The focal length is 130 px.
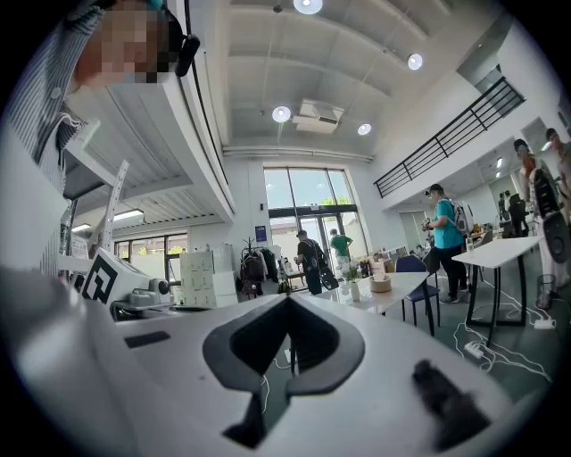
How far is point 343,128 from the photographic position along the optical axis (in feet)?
15.203

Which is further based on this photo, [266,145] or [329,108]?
[266,145]

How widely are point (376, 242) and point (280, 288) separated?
380.0 centimetres

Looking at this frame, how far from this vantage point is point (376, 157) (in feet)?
16.209

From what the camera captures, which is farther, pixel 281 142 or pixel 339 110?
pixel 281 142

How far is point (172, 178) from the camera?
170.2 cm

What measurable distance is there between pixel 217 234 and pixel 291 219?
91.62 inches

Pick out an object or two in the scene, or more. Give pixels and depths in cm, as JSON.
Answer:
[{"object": "vase", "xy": [354, 286], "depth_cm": 84.2}]

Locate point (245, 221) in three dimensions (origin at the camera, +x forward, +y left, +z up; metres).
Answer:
(3.758, 1.252, 0.174)

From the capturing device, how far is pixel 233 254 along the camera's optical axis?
134.11 inches

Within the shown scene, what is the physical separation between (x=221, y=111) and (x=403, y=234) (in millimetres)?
8026

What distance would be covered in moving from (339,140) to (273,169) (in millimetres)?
3396

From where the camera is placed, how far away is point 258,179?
4.217 meters

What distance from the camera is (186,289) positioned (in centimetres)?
259.0

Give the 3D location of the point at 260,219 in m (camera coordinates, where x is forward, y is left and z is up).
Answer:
(3.876, 0.829, 0.255)

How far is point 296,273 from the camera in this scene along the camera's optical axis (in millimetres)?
3011

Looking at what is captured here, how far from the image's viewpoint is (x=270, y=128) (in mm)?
4349

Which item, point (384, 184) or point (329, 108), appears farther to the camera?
point (384, 184)
